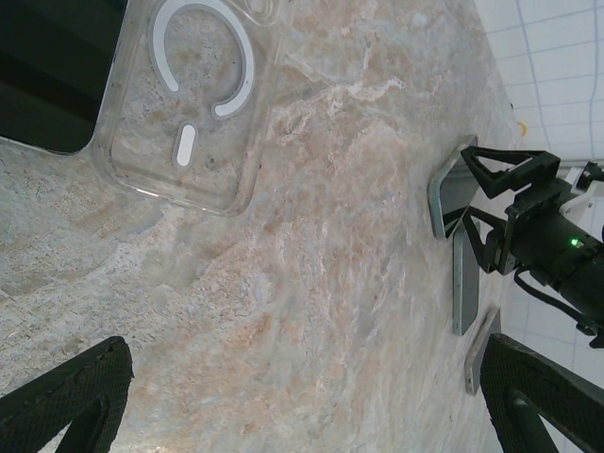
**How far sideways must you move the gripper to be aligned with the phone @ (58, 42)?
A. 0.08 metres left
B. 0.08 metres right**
A. 0.08 metres left

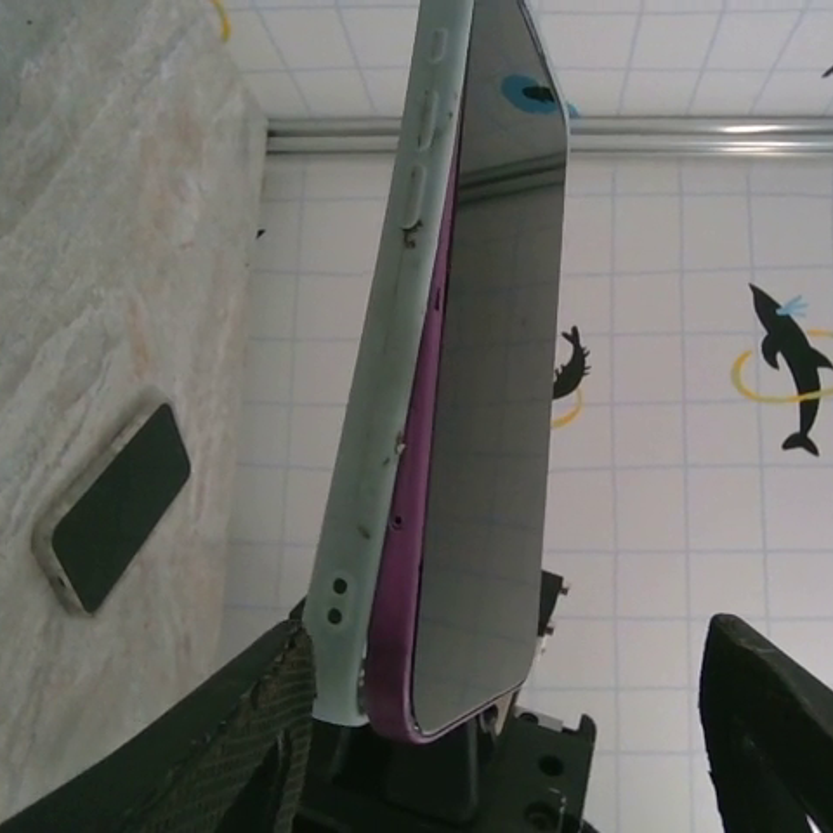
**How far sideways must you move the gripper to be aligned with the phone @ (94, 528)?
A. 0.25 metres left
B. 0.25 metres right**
A. 0.25 metres left

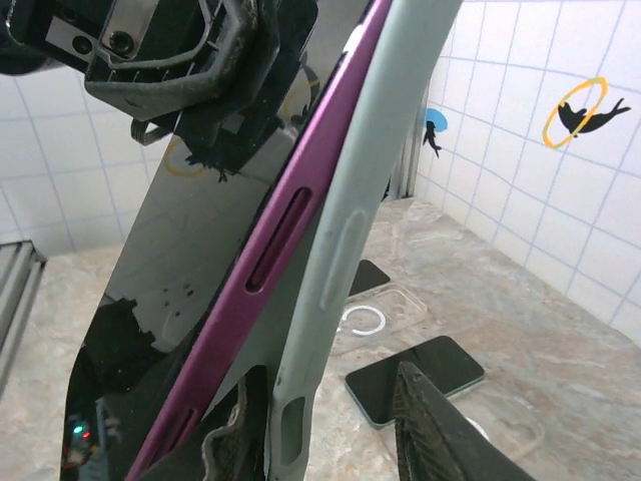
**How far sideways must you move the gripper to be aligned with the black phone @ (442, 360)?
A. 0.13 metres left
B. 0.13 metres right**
B. 0.13 metres right

